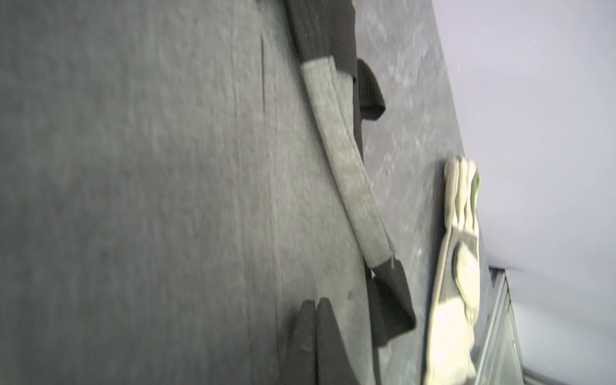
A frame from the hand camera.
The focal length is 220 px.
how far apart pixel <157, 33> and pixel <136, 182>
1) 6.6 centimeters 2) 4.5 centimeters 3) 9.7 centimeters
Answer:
2
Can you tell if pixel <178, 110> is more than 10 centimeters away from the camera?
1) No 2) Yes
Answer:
1
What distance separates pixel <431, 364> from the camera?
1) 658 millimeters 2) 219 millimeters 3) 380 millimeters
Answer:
2
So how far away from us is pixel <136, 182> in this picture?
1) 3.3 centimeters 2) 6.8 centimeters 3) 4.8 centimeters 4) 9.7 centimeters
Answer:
2
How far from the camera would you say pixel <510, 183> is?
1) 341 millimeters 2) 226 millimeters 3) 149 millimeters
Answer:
1
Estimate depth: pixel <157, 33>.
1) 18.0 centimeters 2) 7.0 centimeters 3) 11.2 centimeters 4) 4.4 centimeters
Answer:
2
